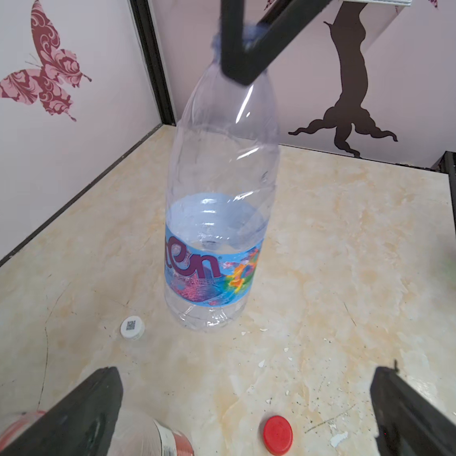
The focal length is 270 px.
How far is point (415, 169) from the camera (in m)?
0.562
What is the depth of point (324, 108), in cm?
64.2
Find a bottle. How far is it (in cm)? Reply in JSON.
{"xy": [151, 454], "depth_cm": 17.1}
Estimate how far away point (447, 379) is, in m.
0.311
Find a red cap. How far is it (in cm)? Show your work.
Position in the image: (277, 431)
Edge pixels: (263, 435), (292, 435)
Apparent span = 292 − 263 = 29 px
Real span ≈ 3.0 cm
Depth = focal length × real span ÷ apparent span = 270 × 3.0 ÷ 29 = 27.9 cm
